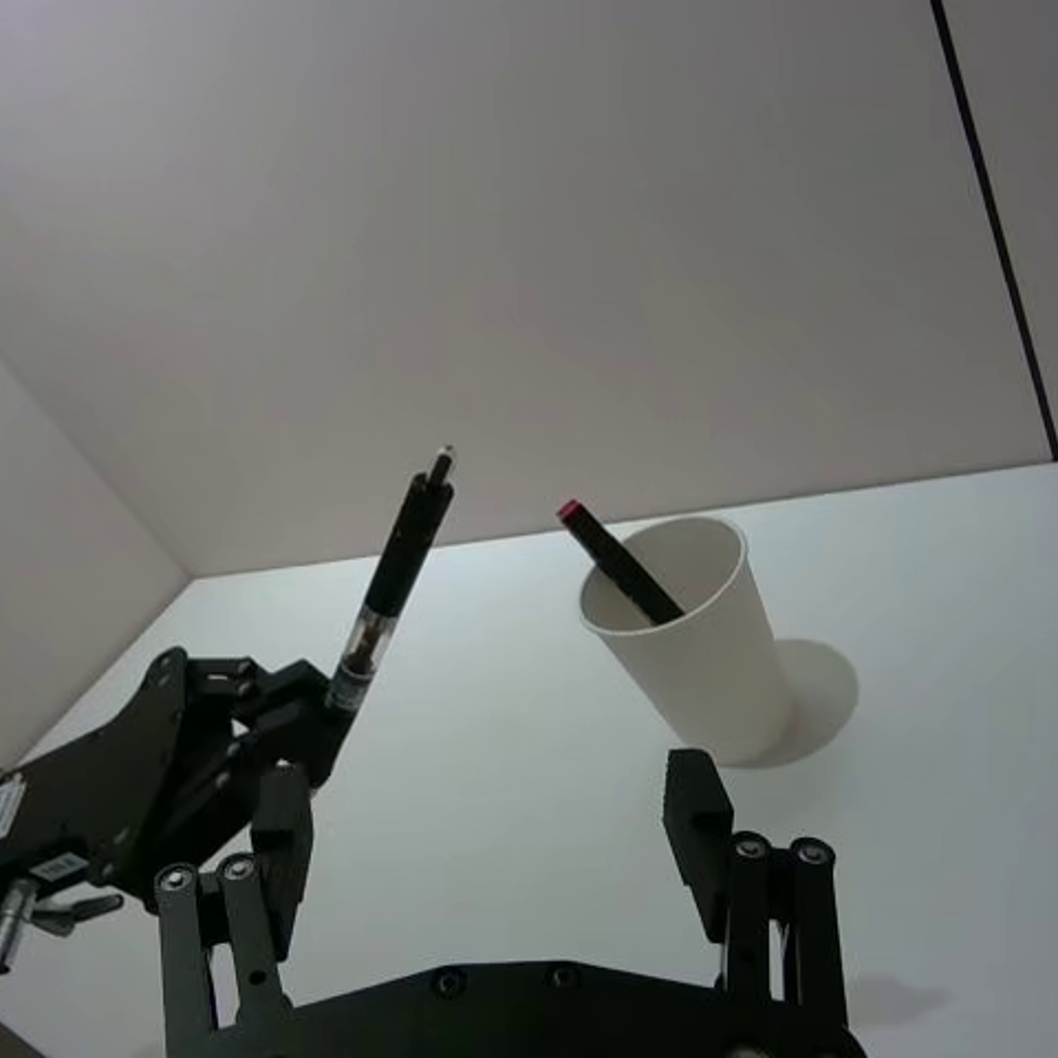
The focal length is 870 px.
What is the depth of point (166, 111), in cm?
62.8
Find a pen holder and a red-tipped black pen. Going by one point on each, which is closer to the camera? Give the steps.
Pen holder: at (704, 666), depth ≈ 40.5 cm
Red-tipped black pen: at (611, 556), depth ≈ 44.6 cm
Compare the depths: 40.5 < 44.6
Closer to the camera: pen holder
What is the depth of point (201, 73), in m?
0.595
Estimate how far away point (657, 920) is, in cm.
42.0
